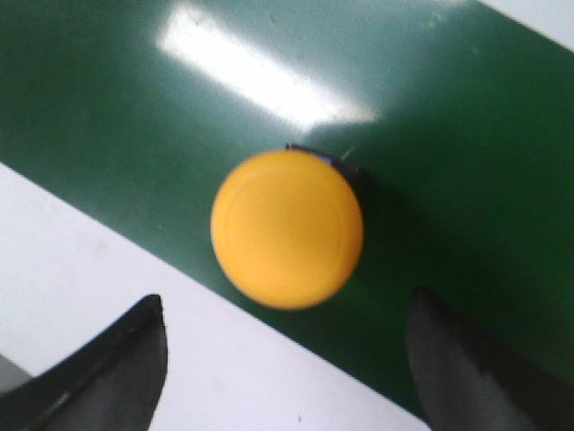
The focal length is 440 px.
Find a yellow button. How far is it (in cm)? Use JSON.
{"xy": [288, 220], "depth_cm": 11.0}
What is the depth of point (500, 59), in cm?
16.4
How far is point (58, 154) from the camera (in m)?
0.20
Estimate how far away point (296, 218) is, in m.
0.11
